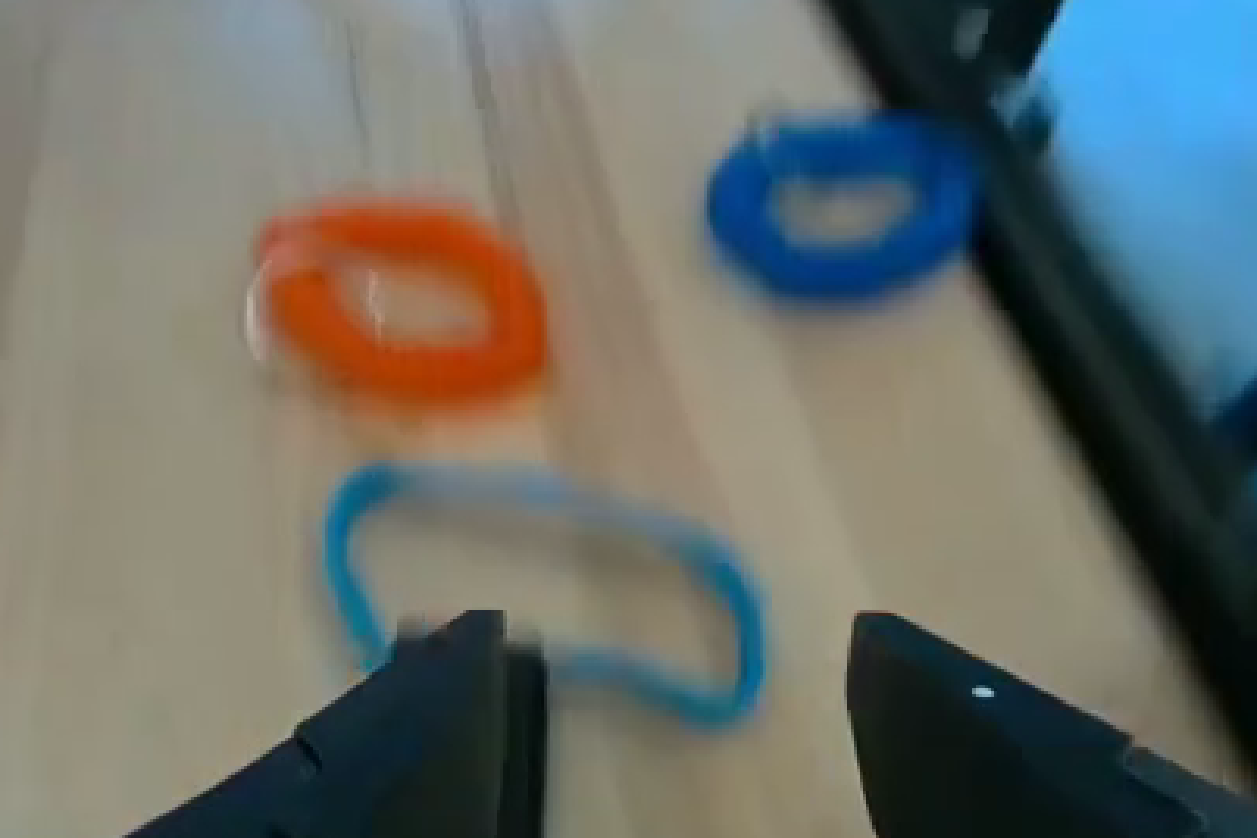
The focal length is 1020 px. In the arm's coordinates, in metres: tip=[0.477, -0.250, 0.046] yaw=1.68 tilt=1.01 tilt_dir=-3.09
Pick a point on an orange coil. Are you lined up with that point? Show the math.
Orange coil: at (404, 304)
Going straight down, the gripper lands at: (629, 801)
Offset right in the image ≈ -0.041 m
Offset up in the image ≈ 0.093 m
Image right, in the arm's axes = (cos(yaw), sin(yaw)) = (cos(1.68), sin(1.68)) = (-0.109, 0.994)
Image up, in the arm's axes = (-sin(yaw), cos(yaw)) = (-0.994, -0.109)
Move = offset right * image right + offset up * image up = -0.041 * (-0.109, 0.994) + 0.093 * (-0.994, -0.109) = (-0.088, -0.051) m
Target = tip + move = (0.477, -0.250) + (-0.088, -0.051) = (0.389, -0.301) m
Distance to move = sqrt((-0.088)^2 + (-0.051)^2) = 0.102 m
Lined up (within 0.02 m)? 0.102 >= 0.02, so no
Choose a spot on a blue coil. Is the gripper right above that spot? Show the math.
Blue coil: at (842, 198)
Going straight down, the gripper lands at: (629, 801)
Offset right in the image ≈ 0.048 m
Offset up in the image ≈ 0.129 m
Image right, in the arm's axes = (cos(yaw), sin(yaw)) = (cos(1.68), sin(1.68)) = (-0.109, 0.994)
Image up, in the arm's axes = (-sin(yaw), cos(yaw)) = (-0.994, -0.109)
Move = offset right * image right + offset up * image up = 0.048 * (-0.109, 0.994) + 0.129 * (-0.994, -0.109) = (-0.133, 0.034) m
Target = tip + move = (0.477, -0.250) + (-0.133, 0.034) = (0.344, -0.216) m
Distance to move = sqrt((-0.133)^2 + 0.034^2) = 0.137 m
Lined up (within 0.02 m)? 0.137 >= 0.02, so no
